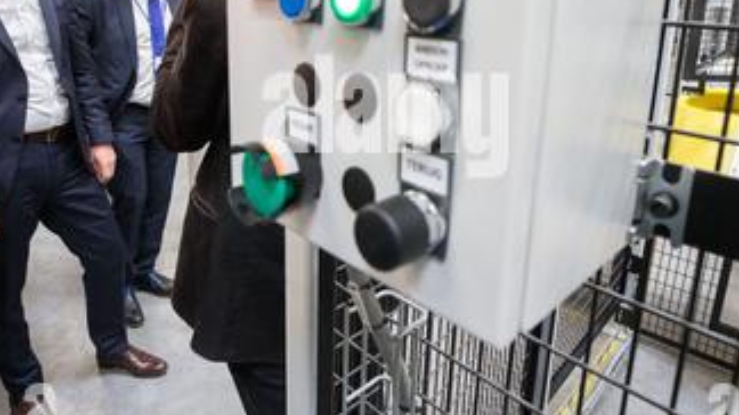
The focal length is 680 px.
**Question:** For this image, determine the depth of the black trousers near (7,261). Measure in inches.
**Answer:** 79.3 inches.

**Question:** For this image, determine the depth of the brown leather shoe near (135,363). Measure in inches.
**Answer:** 93.2 inches.

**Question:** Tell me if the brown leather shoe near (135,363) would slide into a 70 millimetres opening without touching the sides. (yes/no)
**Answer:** No.

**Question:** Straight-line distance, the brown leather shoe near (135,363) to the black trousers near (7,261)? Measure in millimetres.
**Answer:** 600 millimetres.

